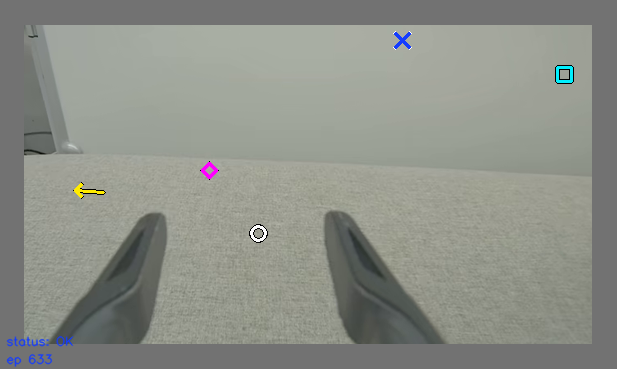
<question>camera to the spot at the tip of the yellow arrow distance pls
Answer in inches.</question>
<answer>12.7 inches</answer>
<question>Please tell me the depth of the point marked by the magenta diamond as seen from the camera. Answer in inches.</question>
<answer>15.0 inches</answer>
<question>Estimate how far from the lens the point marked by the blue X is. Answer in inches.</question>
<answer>22.5 inches</answer>
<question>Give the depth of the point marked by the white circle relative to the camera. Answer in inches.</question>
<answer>11.6 inches</answer>
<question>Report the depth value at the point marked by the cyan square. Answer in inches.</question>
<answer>24.0 inches</answer>
